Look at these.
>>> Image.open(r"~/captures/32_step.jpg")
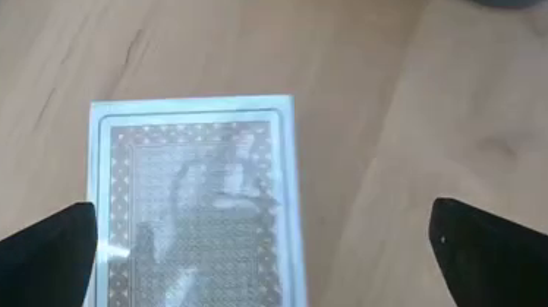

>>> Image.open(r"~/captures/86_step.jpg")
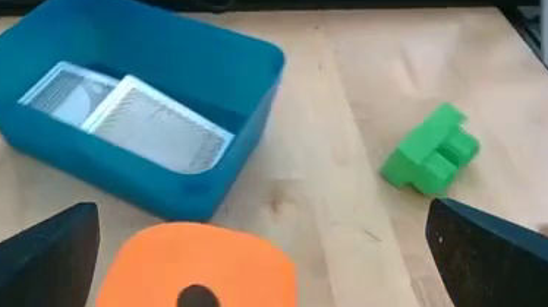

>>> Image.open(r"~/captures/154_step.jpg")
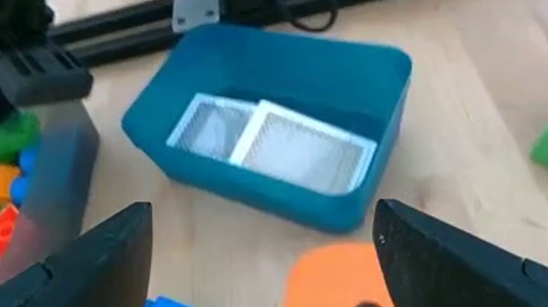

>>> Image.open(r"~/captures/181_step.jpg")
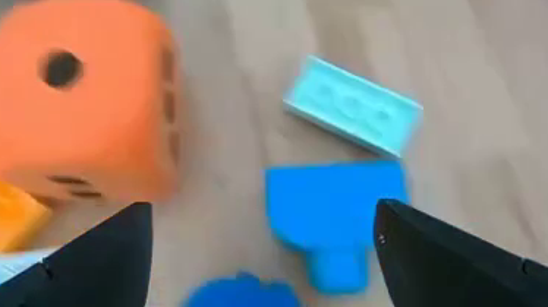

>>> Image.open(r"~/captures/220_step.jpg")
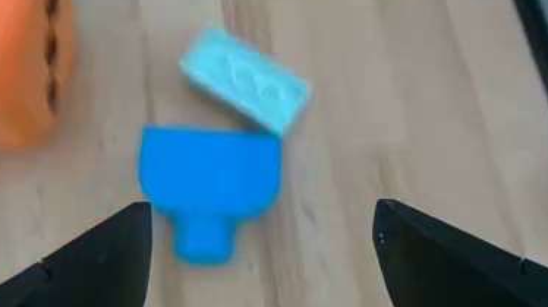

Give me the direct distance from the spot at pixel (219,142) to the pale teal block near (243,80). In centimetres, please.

4.7

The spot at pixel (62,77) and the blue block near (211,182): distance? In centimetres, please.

9.2

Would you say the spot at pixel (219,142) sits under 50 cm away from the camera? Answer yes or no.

Yes

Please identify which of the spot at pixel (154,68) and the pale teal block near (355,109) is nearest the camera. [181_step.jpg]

spot at pixel (154,68)

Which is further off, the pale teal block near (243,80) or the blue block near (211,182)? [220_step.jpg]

pale teal block

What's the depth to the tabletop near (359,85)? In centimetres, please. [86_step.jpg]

40.4

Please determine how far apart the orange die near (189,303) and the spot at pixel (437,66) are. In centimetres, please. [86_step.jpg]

32.8

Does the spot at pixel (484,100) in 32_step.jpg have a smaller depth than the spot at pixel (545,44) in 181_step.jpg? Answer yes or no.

Yes

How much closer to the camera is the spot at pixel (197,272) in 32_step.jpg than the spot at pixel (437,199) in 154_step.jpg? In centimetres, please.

19.8

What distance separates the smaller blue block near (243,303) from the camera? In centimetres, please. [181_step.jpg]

20.7

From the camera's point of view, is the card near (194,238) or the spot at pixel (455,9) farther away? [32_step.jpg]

spot at pixel (455,9)

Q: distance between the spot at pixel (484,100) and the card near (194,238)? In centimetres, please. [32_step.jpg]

11.4

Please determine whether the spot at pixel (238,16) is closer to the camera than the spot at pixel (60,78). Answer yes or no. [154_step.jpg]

No

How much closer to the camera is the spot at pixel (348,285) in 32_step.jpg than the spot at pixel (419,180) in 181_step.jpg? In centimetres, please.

9.8

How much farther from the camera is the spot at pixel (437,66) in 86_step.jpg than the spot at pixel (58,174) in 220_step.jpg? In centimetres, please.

20.5

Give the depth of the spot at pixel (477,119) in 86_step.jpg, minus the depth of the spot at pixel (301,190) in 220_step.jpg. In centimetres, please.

14.2

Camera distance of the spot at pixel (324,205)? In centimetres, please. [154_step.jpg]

29.2

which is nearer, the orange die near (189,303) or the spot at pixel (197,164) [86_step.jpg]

orange die near (189,303)

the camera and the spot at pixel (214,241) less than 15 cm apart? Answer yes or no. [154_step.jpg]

No

